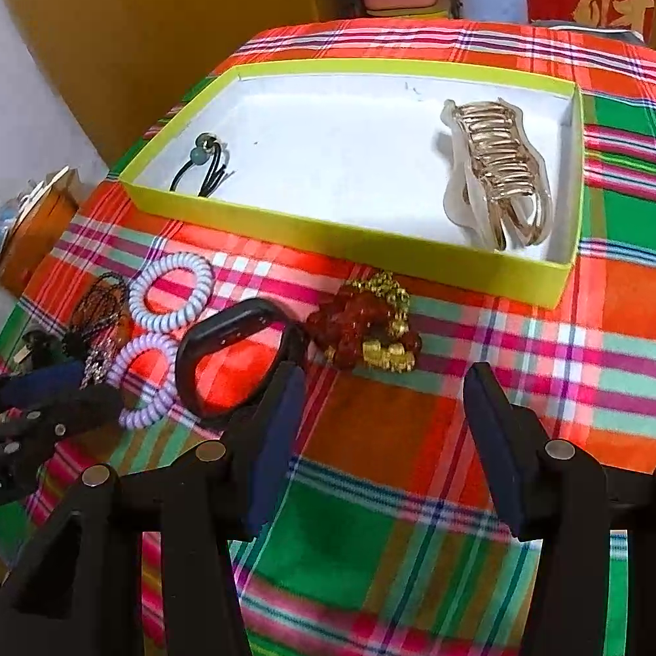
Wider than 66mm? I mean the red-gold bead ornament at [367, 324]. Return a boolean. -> False
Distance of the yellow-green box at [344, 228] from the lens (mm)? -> The yellow-green box at [344, 228] sits 172mm from the camera.
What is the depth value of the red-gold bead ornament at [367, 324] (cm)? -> The distance from the camera to the red-gold bead ornament at [367, 324] is 16.1cm.
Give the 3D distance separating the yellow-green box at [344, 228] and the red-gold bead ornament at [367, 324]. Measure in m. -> Taking depth into account, the yellow-green box at [344, 228] and the red-gold bead ornament at [367, 324] are 0.042m apart.
